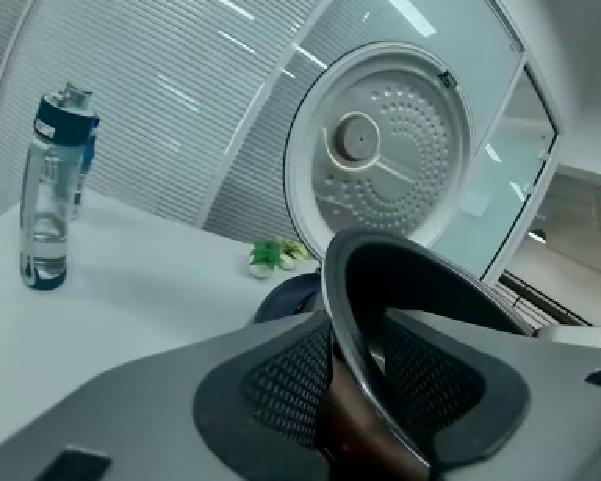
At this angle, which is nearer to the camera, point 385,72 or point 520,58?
point 385,72

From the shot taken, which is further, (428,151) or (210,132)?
(210,132)

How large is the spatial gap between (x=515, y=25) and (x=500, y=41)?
0.630 ft

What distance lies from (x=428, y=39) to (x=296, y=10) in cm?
60.8

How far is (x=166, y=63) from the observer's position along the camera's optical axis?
651 mm

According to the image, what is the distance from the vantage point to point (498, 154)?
44.34 inches

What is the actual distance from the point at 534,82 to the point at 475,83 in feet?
2.386

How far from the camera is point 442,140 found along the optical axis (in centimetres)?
24.6

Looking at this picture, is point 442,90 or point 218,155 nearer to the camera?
point 442,90

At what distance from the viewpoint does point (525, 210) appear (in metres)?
1.369

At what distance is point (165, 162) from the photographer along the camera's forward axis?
2.655ft

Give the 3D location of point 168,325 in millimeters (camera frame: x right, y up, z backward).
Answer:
(-198, -128, -348)

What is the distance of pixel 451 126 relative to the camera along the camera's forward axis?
241 millimetres

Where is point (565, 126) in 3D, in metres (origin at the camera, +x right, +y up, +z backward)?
(2.182, 0.873, -1.042)

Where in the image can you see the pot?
(390,276)

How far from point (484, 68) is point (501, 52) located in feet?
0.671

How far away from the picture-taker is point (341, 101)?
0.188m

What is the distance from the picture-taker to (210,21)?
1.982 feet
